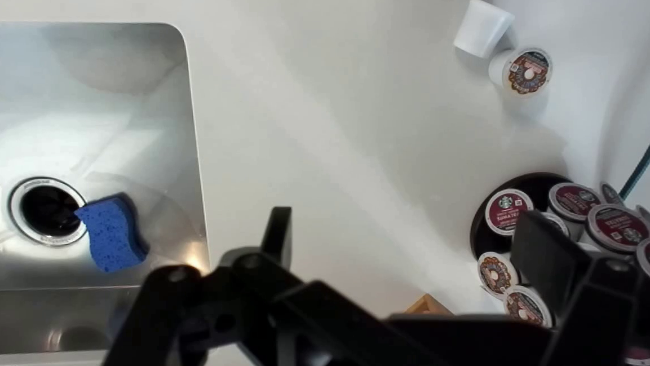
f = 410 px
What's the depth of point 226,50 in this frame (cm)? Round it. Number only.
41

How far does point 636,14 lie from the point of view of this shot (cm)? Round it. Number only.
43

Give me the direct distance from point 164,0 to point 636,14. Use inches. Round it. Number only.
19

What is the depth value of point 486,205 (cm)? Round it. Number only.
48

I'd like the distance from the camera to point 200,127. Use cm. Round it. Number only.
44

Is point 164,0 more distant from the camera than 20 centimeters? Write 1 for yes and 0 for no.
1

